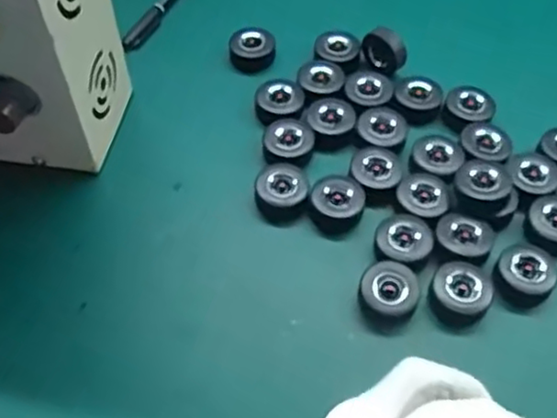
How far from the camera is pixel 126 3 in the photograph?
1.856 ft

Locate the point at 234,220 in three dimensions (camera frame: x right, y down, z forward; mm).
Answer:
(-31, 8, 467)

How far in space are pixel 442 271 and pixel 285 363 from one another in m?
0.114

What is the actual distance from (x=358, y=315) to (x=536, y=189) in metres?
0.156

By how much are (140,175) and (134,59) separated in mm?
118

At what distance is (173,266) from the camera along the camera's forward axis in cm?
44.4

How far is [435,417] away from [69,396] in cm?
21.9

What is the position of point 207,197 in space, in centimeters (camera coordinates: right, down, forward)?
(-5.0, -0.9, 47.6)

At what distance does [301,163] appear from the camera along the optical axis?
1.564ft

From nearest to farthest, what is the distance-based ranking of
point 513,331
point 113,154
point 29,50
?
point 29,50 → point 513,331 → point 113,154

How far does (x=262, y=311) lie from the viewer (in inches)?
16.84

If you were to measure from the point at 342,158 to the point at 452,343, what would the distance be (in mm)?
146

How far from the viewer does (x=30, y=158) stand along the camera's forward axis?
47.4 centimetres

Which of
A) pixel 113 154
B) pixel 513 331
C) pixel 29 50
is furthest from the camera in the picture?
pixel 113 154

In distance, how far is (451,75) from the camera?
1.915ft

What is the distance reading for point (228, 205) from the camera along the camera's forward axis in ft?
1.550

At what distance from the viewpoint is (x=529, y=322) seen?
0.431 m

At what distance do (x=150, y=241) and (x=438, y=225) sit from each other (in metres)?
0.192

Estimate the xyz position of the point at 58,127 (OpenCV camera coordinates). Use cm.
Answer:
(-14.7, -5.5, 44.4)

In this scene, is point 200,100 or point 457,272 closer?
point 457,272

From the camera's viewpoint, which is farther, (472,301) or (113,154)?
(113,154)

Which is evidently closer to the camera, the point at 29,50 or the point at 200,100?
the point at 29,50

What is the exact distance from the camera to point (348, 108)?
1.627 ft
